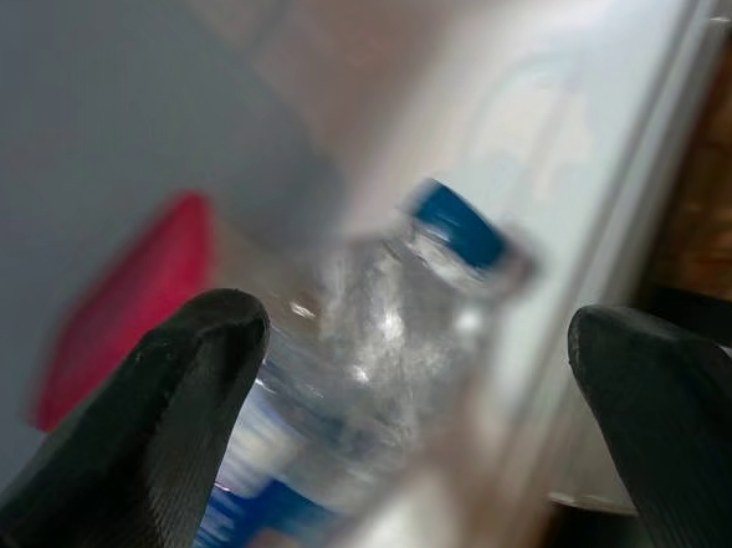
How big is the depth gap between the point at [380, 133] and the point at [677, 122], in centimetres? Just the number. 7.8
what is distance between the point at [392, 312] and the point at [677, 122]
Answer in centimetres. Just the number. 11.0
For this image, determine the depth of the point at [407, 516]. Answer in centimetres. Just the number. 12.9
Give me the depth of the point at [354, 401]. Answer in centimetres. Just the number. 14.3
Say which is more distant from the camera: the point at [392, 312] or the point at [579, 348]. point at [392, 312]
Where along the depth axis is the point at [544, 174], counting from the camera, in centimetres? Just the number. 15.3
Measure the straight-line distance from the point at [407, 516] to the point at [380, 133]. Answer in centimetres. Just the number. 16.6
